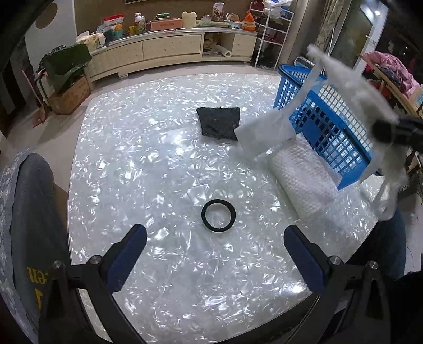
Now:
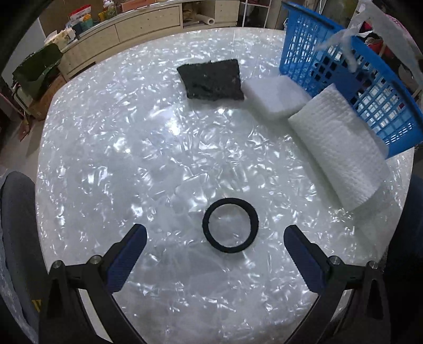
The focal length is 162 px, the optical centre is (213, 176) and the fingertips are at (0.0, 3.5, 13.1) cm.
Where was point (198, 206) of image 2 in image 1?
[200, 202]
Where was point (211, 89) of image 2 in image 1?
[218, 130]
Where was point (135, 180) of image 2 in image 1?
[161, 181]
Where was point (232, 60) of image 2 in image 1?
[236, 108]
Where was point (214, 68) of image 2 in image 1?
[222, 113]
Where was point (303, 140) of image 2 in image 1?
[274, 171]
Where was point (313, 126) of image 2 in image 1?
[280, 162]
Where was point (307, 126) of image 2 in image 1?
[276, 162]
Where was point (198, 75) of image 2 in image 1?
[210, 118]
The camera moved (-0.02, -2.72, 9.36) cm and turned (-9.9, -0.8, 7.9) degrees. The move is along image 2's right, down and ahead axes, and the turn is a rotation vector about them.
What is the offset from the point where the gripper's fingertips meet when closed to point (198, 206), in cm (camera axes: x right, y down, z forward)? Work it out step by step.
Same point in image 1: (200, 202)
Lens distortion: small
Corrected for the turn = (200, 202) rotated by (9.9, 0.8, -7.9) degrees = (204, 175)
Parallax in y = 175 − 206 = -31 px
Pixels from centre = 175 − 176 = -1 px
Depth = (focal length × move down − pixels from centre × move ahead) / parallax = (162 × (-2.72) − (-1) × 9.36) / (-31) = (-440.64 − (-9.36)) / (-31) = -431.28 / (-31) = 13.9 cm
Right of the camera = (x − centre x) × depth / focal length = (198 − 213) × 13.9 / 162 = -1.3 cm
Down from the camera = (y − centre y) × depth / focal length = (206 − 176) × 13.9 / 162 = 2.6 cm
From the fingertips = (right, down, depth) − fingertips = (-1.3, 2.6, 13.9) − (0.0, 3.5, 13.1) = (-1.3, -0.9, 0.8) cm
Between the fingers? maybe
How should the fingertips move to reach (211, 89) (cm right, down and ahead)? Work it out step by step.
Same point in image 1: (218, 130)
Lens distortion: too large to triangulate
Depth by eye ≈ 17.6 cm
Right of the camera ≈ -0.2 cm
Down from the camera ≈ -10.6 cm
From the fingertips = (right, down, depth) − fingertips = (-0.2, -10.6, 17.6) − (0.0, 3.5, 13.1) = (-0.2, -14.1, 4.5) cm
Between the fingers? no
